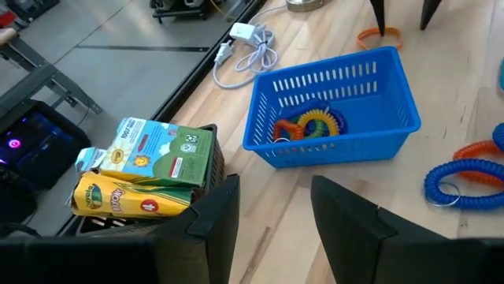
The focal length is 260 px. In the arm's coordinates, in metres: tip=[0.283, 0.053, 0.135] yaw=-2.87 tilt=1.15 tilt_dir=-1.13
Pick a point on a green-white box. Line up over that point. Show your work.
Green-white box: pixel (157, 150)
Where the gripper would land: (329, 282)
Gap right in the image: about -0.136 m
Gap up in the image: about 0.114 m
Image right, in the arm's axes = (cos(yaw), sin(yaw)) = (cos(-2.87), sin(-2.87)) = (-0.963, -0.268)
Image up, in the arm's axes = (-sin(yaw), cos(yaw)) = (0.268, -0.963)
Move = gap right * image right + gap up * image up = -0.136 * (-0.963, -0.268) + 0.114 * (0.268, -0.963) = (0.162, -0.073) m
Target = tip + move = (0.283, 0.053) + (0.162, -0.073) = (0.445, -0.020) m
Distance to move = sqrt(0.162^2 + (-0.073)^2) = 0.178 m
Lined up already (within 0.02 m)? 0.178 >= 0.02, so no
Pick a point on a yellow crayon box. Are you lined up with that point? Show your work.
Yellow crayon box: pixel (118, 197)
Where the gripper would land: (329, 282)
Gap right in the image: about -0.152 m
Gap up in the image: about 0.055 m
Image right, in the arm's axes = (cos(yaw), sin(yaw)) = (cos(-2.87), sin(-2.87)) = (-0.963, -0.268)
Image up, in the arm's axes = (-sin(yaw), cos(yaw)) = (0.268, -0.963)
Move = gap right * image right + gap up * image up = -0.152 * (-0.963, -0.268) + 0.055 * (0.268, -0.963) = (0.161, -0.012) m
Target = tip + move = (0.283, 0.053) + (0.161, -0.012) = (0.444, 0.041) m
Distance to move = sqrt(0.161^2 + (-0.012)^2) = 0.161 m
Lined up (within 0.02 m)? 0.161 >= 0.02, so no
